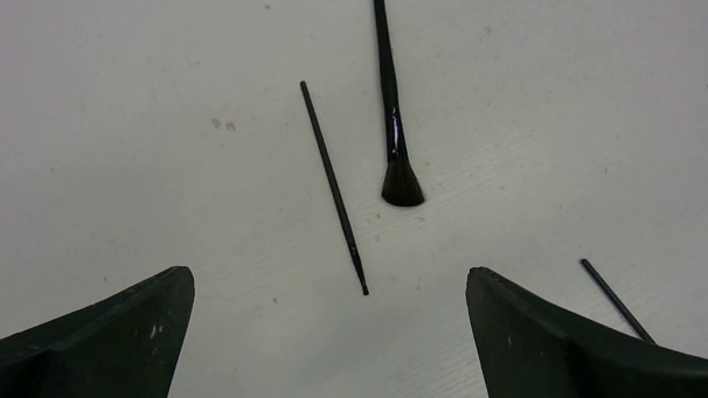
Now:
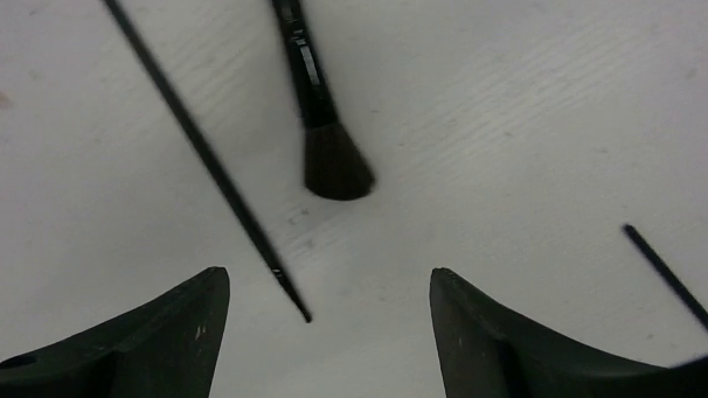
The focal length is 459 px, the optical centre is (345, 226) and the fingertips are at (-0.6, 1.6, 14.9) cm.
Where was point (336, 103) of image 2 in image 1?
[408, 151]
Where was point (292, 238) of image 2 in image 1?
[367, 232]
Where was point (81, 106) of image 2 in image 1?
[270, 136]
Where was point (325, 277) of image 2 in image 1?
[383, 264]
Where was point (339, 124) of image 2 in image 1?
[408, 162]
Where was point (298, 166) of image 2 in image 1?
[379, 185]
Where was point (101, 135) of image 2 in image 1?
[274, 152]
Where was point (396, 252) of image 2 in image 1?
[432, 254]
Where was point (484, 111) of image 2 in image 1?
[489, 173]
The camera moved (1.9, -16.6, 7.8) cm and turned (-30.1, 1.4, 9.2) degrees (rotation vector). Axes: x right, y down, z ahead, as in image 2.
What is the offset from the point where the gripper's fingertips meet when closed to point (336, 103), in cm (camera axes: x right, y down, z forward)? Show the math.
Same point in image 1: (408, 151)
Lens distortion: small
Without the rotation = (408, 151) rotated by (30.1, -1.4, -9.2) degrees = (373, -161)
Shift in y = -161 - 103 = -264 px
Pixels from centre = -161 - 226 = -387 px
Depth = (focal length × move down - pixels from centre × move ahead) / shift = (459 × (-16.6) - (-387) × 7.8) / (-264) = (-7619.4 - (-3018.6)) / (-264) = -4600.8 / (-264) = 17.4 cm
Right of the camera = (x - centre x) × depth / focal length = (336 - 345) × 17.4 / 459 = -0.3 cm
Down from the camera = (y - centre y) × depth / focal length = (103 - 226) × 17.4 / 459 = -4.7 cm
From the fingertips = (right, down, depth) - fingertips = (-0.3, -4.7, 17.4) - (-0.6, 1.6, 14.9) = (0.3, -6.3, 2.5) cm
Between the fingers? no
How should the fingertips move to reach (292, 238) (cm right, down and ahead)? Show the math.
Same point in image 1: (367, 232)
Lens distortion: small
Without the rotation = (367, 232) rotated by (30.1, -1.4, -9.2) degrees = (337, -34)
Shift in y = -34 - 238 = -272 px
Pixels from centre = -34 - 226 = -260 px
Depth = (focal length × move down - pixels from centre × move ahead) / shift = (459 × (-16.6) - (-260) × 7.8) / (-272) = (-7619.4 - (-2028)) / (-272) = -5591.4 / (-272) = 20.6 cm
Right of the camera = (x - centre x) × depth / focal length = (292 - 345) × 20.6 / 459 = -2.4 cm
Down from the camera = (y - centre y) × depth / focal length = (238 - 226) × 20.6 / 459 = 0.5 cm
From the fingertips = (right, down, depth) - fingertips = (-2.4, 0.5, 20.6) - (-0.6, 1.6, 14.9) = (-1.8, -1.1, 5.7) cm
Between the fingers? no
